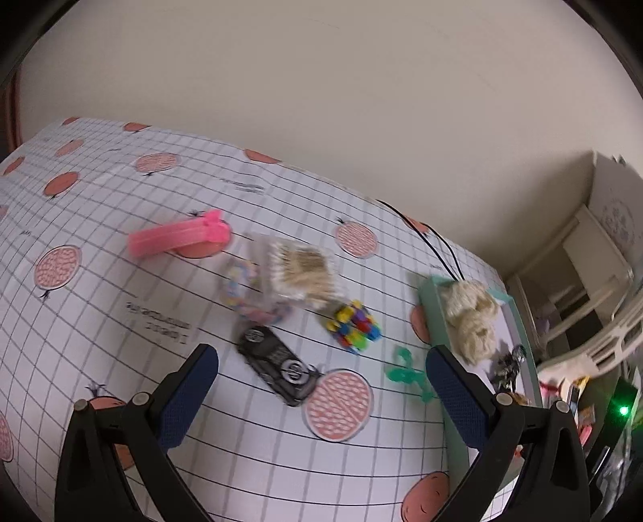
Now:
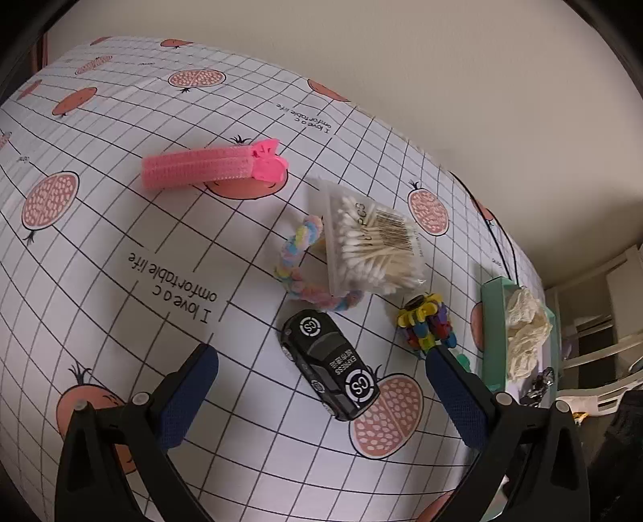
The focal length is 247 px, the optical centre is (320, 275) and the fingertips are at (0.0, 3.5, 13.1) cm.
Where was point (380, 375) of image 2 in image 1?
[323, 371]
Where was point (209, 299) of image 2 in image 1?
[185, 328]
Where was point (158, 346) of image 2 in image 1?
[153, 363]
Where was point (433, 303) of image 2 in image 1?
[350, 306]
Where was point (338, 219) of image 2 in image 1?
[268, 259]
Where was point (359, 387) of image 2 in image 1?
[295, 373]
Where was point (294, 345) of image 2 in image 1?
[246, 350]
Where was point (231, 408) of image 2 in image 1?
[208, 403]
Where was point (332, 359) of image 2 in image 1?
[270, 354]
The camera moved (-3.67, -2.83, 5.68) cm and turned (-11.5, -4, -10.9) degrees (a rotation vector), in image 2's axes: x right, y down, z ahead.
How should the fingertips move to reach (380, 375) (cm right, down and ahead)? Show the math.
Match in image 1: (323, 371)
Lens distortion: small
Without the rotation = (323, 371) rotated by (11.5, 4, 10.9) degrees = (327, 318)
Disparity in y = 318 - 375 = -57 px
Pixels from centre = 318 - 275 = 43 px
Depth = (focal length * move down - pixels from centre * move ahead) / disparity = (247 * (-2.83) - 43 * 5.68) / (-57) = (-699.01 - 244.24) / (-57) = -943.25 / (-57) = 16.5 cm
Right of the camera ~ 4.4 cm
Down from the camera ~ 7.2 cm
Offset = (right, down, depth) - fingertips = (4.4, 7.2, 16.5) - (0.0, 3.5, 13.1) = (4.4, 3.7, 3.4) cm
Between the fingers? no
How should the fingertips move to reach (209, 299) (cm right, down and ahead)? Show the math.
Match in image 1: (185, 328)
Lens distortion: large, but it mostly cancels out here
Without the rotation = (185, 328) rotated by (11.5, 4, 10.9) degrees = (205, 253)
Disparity in y = 253 - 299 = -46 px
Pixels from centre = 253 - 275 = -22 px
Depth = (focal length * move down - pixels from centre * move ahead) / disparity = (247 * (-2.83) - (-22) * 5.68) / (-46) = (-699.01 - (-124.96)) / (-46) = -574.05 / (-46) = 12.5 cm
Right of the camera ~ -6.0 cm
Down from the camera ~ 1.3 cm
Offset = (right, down, depth) - fingertips = (-6.0, 1.3, 12.5) - (0.0, 3.5, 13.1) = (-6.0, -2.2, -0.6) cm
Between the fingers? no
